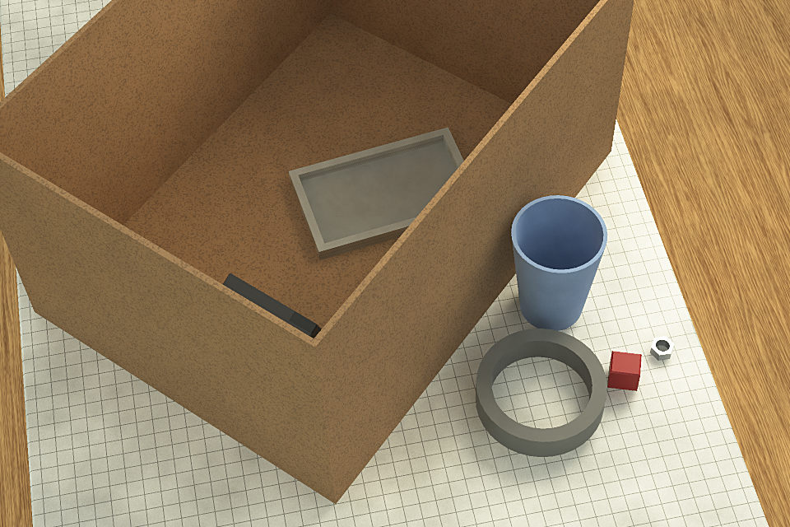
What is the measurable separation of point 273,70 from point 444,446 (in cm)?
40.4

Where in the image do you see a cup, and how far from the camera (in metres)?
(556, 246), 1.162 metres

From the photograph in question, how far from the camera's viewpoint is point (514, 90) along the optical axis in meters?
1.282

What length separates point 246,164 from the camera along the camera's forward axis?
1267 mm

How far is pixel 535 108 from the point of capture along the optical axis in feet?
3.429

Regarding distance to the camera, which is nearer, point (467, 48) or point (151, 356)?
point (151, 356)

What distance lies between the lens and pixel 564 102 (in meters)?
1.096

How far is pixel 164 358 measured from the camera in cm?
108.4

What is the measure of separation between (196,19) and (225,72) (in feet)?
0.283

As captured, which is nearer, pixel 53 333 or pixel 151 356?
pixel 151 356

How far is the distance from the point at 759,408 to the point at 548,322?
82.0 centimetres

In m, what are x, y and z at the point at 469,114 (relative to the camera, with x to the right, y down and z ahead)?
(0.065, -0.130, 1.293)

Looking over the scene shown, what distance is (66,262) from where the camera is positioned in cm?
106.3

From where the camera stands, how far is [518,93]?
128.3 cm

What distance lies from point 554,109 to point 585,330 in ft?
0.621

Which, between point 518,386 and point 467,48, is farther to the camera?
point 467,48

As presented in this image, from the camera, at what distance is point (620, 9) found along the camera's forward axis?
1.103m

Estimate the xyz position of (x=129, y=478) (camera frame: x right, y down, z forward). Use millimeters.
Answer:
(-198, 160, 1103)
